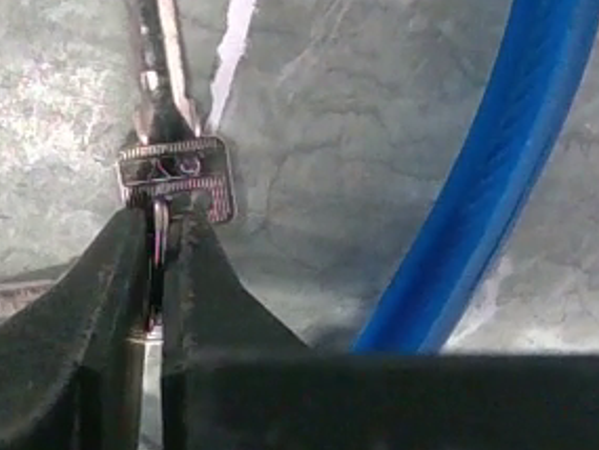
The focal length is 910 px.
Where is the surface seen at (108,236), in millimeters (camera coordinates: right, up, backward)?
(-27, -2, -127)

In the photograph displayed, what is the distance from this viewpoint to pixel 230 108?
14.5cm

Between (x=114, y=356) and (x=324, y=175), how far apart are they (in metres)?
0.07

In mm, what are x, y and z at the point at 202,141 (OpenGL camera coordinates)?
(-16, 14, -147)

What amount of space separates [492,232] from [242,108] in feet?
0.14

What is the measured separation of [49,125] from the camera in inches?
5.77

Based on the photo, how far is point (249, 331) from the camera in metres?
0.09

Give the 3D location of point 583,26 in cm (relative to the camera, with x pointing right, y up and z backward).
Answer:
(3.9, 2.7, -12.8)

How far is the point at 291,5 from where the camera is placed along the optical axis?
0.451 feet

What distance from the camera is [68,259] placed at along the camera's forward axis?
15.9 cm

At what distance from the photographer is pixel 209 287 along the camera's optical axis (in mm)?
105

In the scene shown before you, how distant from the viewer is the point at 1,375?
0.08 meters

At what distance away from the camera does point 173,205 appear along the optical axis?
5.90 inches

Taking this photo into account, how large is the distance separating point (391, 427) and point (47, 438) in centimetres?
3.2

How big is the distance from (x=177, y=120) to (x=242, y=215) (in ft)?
0.07

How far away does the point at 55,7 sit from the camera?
0.14 meters
